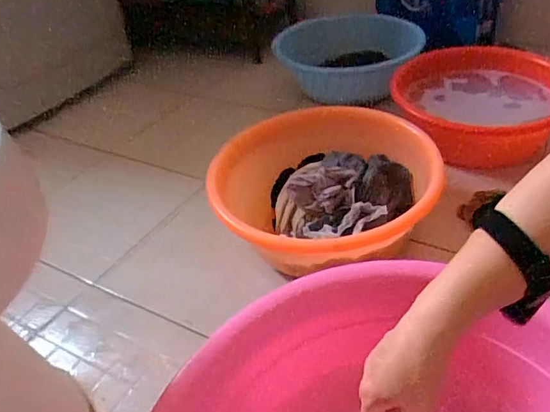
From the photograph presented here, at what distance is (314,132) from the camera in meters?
0.854

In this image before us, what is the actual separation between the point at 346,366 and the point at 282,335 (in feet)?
0.299

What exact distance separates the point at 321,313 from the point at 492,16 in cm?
117.7

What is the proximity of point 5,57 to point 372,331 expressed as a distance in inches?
41.93

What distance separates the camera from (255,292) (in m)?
0.745

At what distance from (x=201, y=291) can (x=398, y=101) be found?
55.8cm

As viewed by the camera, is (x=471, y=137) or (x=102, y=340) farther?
(x=471, y=137)

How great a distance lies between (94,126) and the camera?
136.2 centimetres

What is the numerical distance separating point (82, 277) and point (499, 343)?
2.163 feet

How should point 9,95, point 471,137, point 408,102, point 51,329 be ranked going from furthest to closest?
point 9,95 > point 408,102 > point 471,137 > point 51,329

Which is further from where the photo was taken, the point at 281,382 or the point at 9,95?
the point at 9,95

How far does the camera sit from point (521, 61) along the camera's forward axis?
3.360 feet

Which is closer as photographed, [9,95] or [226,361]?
[226,361]

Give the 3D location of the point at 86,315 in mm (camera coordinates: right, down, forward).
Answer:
(-287, 169, 774)

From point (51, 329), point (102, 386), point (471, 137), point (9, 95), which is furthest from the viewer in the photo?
point (9, 95)

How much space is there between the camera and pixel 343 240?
2.017ft

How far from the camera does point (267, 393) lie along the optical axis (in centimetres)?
52.0

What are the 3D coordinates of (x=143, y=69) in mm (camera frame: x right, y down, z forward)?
(-312, -330, 1174)

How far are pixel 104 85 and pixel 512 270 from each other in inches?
46.24

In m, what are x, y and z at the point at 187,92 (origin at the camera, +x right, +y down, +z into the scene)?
(-0.223, -0.294, 1.244)

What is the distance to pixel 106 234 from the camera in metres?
0.892

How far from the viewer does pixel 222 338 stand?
49.7cm

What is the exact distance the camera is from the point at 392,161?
0.798m
